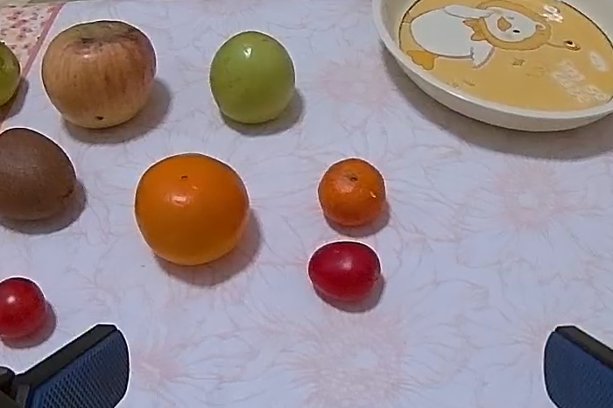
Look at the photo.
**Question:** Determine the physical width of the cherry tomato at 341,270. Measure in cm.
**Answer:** about 3.5 centimetres

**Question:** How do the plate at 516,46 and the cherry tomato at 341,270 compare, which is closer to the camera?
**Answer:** the cherry tomato

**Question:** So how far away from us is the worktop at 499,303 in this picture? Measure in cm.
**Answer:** about 32.7 centimetres

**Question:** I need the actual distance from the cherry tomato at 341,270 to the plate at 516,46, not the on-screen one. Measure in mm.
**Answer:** about 235 millimetres

